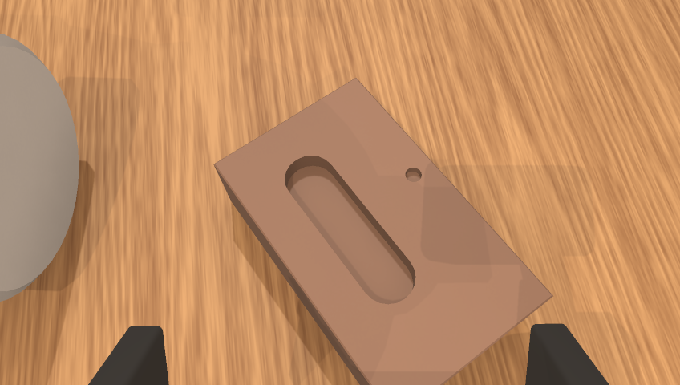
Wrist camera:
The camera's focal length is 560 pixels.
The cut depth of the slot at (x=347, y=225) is 0.8 cm.
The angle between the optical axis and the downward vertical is 25°.
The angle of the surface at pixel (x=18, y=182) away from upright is 0°.
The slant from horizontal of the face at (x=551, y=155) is 0°.
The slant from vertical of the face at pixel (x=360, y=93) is 90°.
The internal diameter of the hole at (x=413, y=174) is 0.5 cm.
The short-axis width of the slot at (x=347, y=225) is 1.7 cm.
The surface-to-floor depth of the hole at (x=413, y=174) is 0.3 cm.
